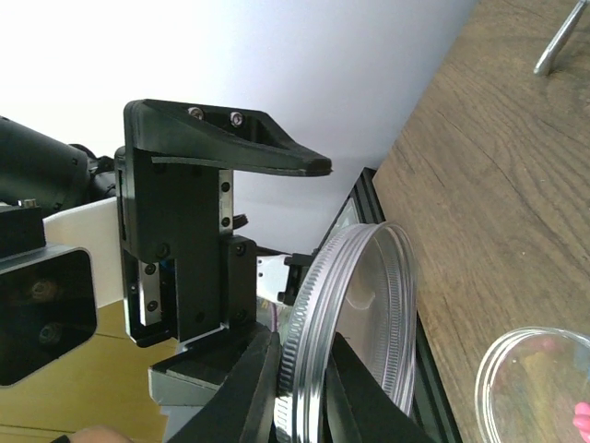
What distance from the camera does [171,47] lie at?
0.572m

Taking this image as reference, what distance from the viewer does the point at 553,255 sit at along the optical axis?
29.5 cm

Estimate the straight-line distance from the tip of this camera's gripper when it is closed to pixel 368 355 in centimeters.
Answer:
5.4

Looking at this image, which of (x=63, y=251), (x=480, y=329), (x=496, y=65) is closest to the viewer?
(x=63, y=251)

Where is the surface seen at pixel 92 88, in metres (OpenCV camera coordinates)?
(-0.341, -0.226, 0.605)

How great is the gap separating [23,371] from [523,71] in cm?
47.4

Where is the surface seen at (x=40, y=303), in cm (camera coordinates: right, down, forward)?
(-9.2, 3.0, 13.0)

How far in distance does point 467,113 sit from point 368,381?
46.9 cm

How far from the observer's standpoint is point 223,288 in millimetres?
198

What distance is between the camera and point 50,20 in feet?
1.761

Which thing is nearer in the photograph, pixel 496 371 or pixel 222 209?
pixel 222 209

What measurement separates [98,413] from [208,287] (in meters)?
2.944

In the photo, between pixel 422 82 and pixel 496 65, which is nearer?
pixel 496 65

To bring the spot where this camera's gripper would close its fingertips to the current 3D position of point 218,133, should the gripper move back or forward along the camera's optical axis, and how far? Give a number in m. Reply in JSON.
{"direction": "forward", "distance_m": 0.037}

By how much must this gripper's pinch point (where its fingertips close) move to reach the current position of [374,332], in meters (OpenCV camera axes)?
(0.031, 0.009, 0.047)

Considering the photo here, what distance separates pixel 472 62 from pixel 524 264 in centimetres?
29.0

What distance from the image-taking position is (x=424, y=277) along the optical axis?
0.453 metres

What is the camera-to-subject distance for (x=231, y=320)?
20.0 cm

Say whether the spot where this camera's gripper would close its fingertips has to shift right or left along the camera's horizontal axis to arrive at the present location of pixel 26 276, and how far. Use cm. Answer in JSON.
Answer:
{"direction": "left", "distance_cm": 9.5}

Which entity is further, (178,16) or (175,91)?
(175,91)

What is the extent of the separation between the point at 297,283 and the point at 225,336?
0.270 metres

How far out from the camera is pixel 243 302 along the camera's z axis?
205 mm

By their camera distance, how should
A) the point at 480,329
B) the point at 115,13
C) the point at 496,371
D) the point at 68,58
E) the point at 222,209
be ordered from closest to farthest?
1. the point at 222,209
2. the point at 496,371
3. the point at 480,329
4. the point at 115,13
5. the point at 68,58

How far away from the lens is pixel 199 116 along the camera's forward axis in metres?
0.154

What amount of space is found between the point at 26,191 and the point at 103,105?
1.681 feet

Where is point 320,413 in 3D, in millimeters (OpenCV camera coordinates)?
(6, 41, 77)

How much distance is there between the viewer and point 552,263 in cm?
29.3
